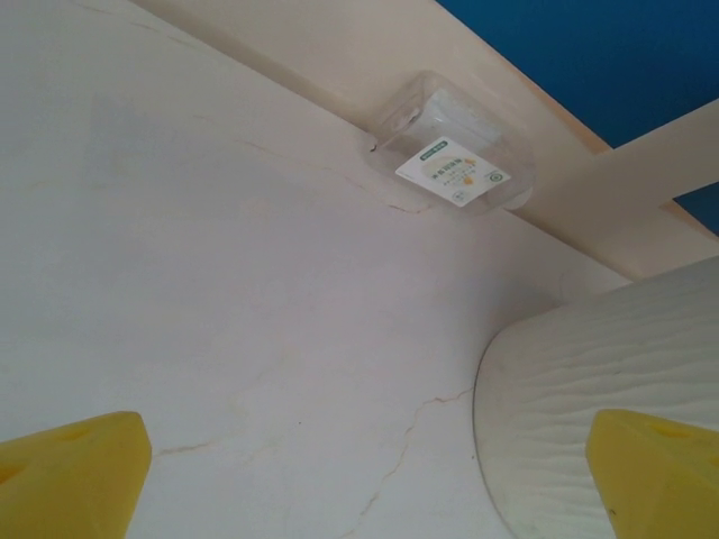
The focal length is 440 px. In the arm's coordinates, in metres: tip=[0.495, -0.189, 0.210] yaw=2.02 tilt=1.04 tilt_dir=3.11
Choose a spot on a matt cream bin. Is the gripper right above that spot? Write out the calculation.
Matt cream bin: at (607, 354)
Where the gripper would land: (149, 454)
Gap right in the picture ≈ 0.232 m
Gap up in the picture ≈ 0.057 m
Picture right, in the arm's axes = (cos(yaw), sin(yaw)) = (cos(2.02), sin(2.02)) = (-0.434, 0.901)
Picture up, in the arm's axes = (-sin(yaw), cos(yaw)) = (-0.901, -0.434)
Move = gap right × picture right + gap up × picture up = 0.232 × (-0.434, 0.901) + 0.057 × (-0.901, -0.434) = (-0.152, 0.184) m
Target = tip + move = (0.495, -0.189) + (-0.152, 0.184) = (0.343, -0.005) m
Length of the move = √((-0.152)² + 0.184²) = 0.239 m
Lined up (within 0.02 m)? 0.239 ≥ 0.02, so no
